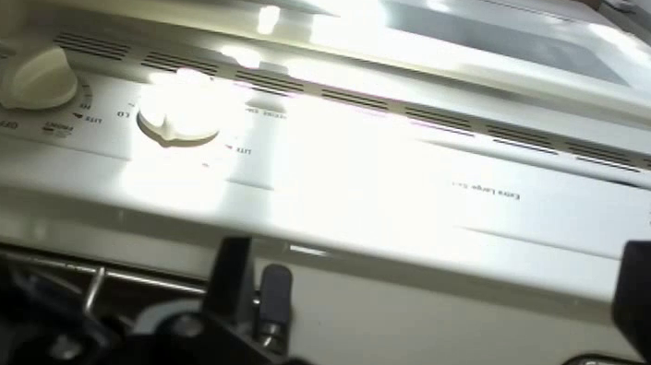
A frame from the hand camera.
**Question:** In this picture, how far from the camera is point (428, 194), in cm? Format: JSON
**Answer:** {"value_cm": 40.7}

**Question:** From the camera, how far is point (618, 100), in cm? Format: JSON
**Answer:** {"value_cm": 47.7}

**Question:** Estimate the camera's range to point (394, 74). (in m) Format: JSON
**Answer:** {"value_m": 0.514}

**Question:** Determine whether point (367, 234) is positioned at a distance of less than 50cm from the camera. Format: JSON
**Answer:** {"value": true}

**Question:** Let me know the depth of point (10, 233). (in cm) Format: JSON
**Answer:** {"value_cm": 36.3}

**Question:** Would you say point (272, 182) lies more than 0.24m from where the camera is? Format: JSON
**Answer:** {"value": true}

